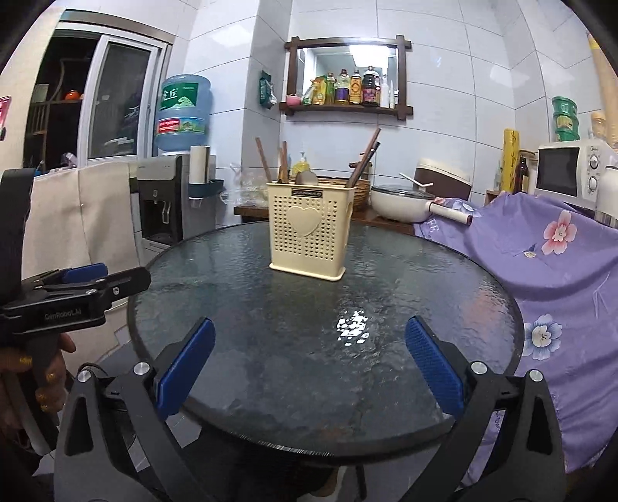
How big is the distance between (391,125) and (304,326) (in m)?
1.254

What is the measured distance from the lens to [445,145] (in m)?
1.077

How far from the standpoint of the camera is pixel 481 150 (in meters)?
1.006

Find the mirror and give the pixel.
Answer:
(348, 58)

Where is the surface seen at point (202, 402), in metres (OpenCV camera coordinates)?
(-0.091, 0.133, 0.159)

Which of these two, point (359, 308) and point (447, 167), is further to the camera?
point (447, 167)

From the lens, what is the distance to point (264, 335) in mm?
260

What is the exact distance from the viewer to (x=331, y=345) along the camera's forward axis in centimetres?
25.0

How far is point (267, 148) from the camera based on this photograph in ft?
4.121

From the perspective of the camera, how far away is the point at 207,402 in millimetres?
160

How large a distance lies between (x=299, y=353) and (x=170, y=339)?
0.150 metres

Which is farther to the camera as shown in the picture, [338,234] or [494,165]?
[494,165]

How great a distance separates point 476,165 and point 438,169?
389 millimetres

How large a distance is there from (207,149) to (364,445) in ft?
3.434

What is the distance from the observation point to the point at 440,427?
5.25 inches

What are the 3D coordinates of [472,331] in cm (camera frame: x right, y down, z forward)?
(22.7, 11.5, 25.8)

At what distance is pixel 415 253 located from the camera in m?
0.565

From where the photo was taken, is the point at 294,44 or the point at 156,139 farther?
the point at 294,44
